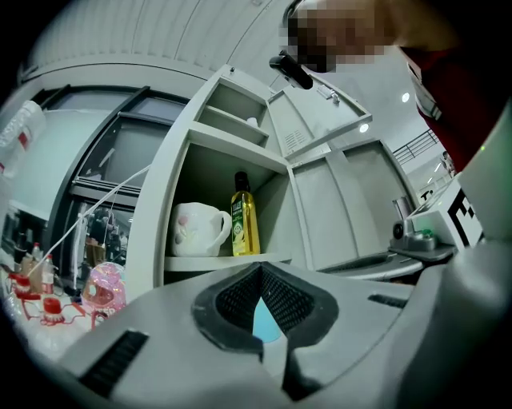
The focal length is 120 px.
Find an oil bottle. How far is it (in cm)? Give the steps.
Position in the image: (245, 220)
Edge pixels: (231, 214), (255, 212)
Size in pixels = √((255 - 231)² + (214 - 212)²) = 24 px
Actual size ≈ 5.4 cm
Depth = focal length × actual size / size in pixels = 120 × 5.4 / 24 = 27.0 cm
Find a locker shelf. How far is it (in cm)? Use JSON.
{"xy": [212, 261], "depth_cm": 17.9}
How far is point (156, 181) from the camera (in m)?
0.122
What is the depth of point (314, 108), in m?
0.306
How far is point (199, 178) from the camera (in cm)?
33.7
